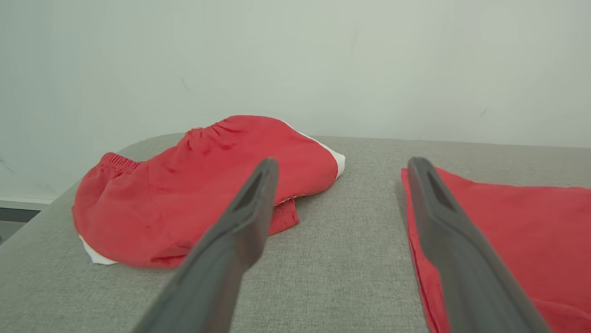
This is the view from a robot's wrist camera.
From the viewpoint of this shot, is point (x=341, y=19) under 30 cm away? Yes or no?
no

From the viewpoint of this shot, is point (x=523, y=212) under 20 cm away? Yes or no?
no

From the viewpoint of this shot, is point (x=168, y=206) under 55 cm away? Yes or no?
yes

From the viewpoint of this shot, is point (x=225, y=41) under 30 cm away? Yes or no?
no

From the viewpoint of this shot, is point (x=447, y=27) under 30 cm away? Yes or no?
no

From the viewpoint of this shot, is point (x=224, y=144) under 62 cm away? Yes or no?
yes

